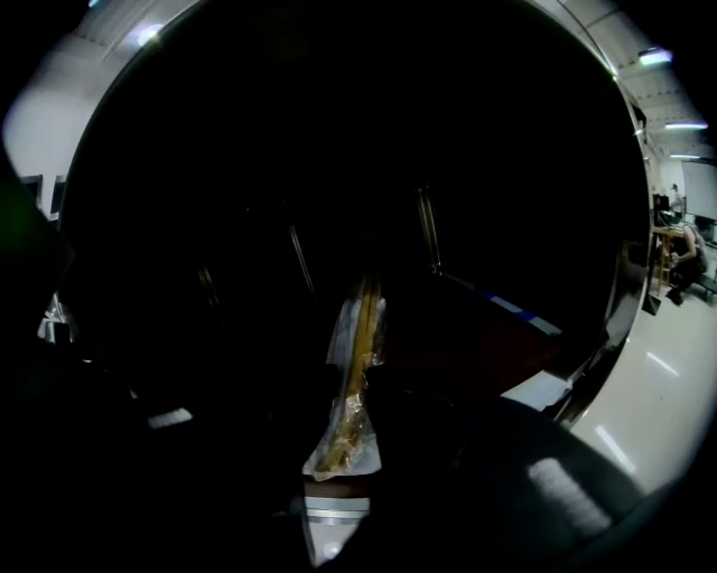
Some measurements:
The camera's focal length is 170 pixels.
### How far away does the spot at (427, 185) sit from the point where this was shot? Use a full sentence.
Measured from the camera, the spot at (427, 185) is 39.5 centimeters away.

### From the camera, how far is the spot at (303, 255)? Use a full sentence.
The distance from the camera to the spot at (303, 255) comes out to 45.8 centimeters.

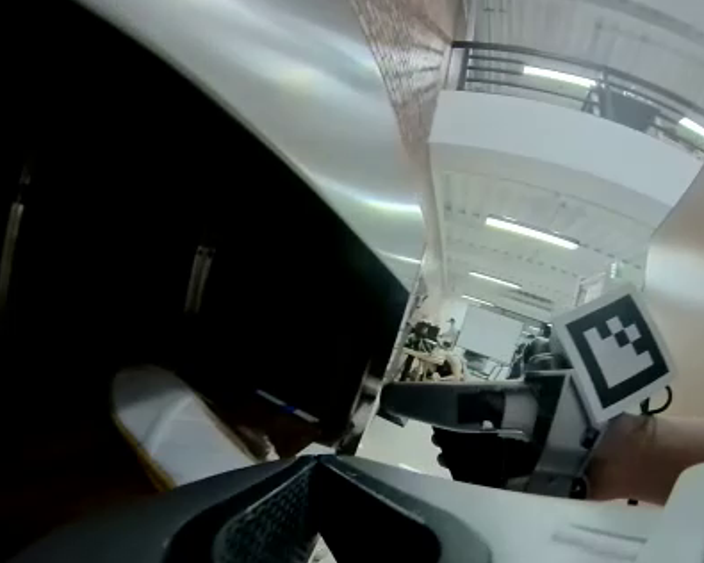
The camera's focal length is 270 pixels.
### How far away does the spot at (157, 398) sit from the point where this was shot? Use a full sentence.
Measured from the camera, the spot at (157, 398) is 23.0 centimeters away.

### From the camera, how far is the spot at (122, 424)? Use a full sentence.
The distance from the camera to the spot at (122, 424) comes out to 18.5 centimeters.

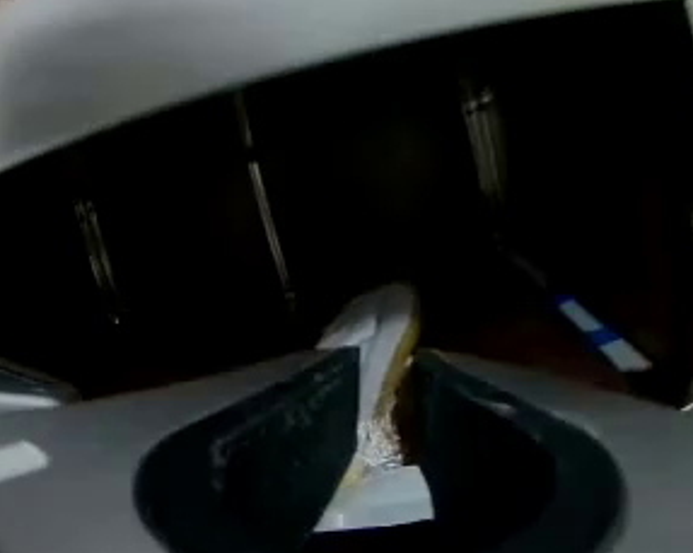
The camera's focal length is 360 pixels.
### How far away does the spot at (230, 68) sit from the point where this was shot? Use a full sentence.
Measured from the camera, the spot at (230, 68) is 11.3 centimeters away.

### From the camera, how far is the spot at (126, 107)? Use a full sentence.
The distance from the camera to the spot at (126, 107) comes out to 12.2 centimeters.

